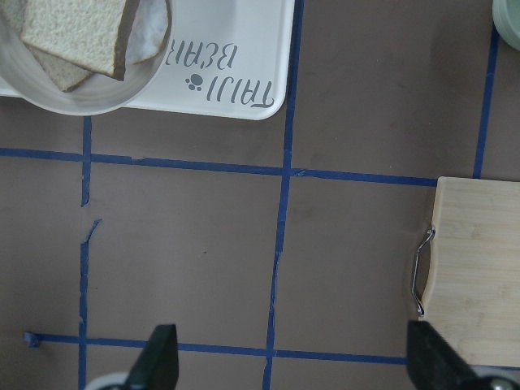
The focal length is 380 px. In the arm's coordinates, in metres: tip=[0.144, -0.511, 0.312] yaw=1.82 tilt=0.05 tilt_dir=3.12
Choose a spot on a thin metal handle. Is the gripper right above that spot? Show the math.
Thin metal handle: pixel (431, 233)
Spot straight below the gripper: (268, 225)
Offset right in the picture ≈ 0.201 m
Offset up in the picture ≈ -0.014 m
Picture right, in the arm's axes = (cos(yaw), sin(yaw)) = (cos(1.82), sin(1.82)) = (-0.247, 0.969)
Picture up, in the arm's axes = (-sin(yaw), cos(yaw)) = (-0.969, -0.247)
Move = offset right × picture right + offset up × picture up = 0.201 × (-0.247, 0.969) + (-0.014) × (-0.969, -0.247) = (-0.036, 0.198) m
New position = tip + move = (0.144, -0.511) + (-0.036, 0.198) = (0.108, -0.313) m
Length of the move = √((-0.036)² + 0.198²) = 0.201 m
Lined up (within 0.02 m)? 0.201 ≥ 0.02, so no
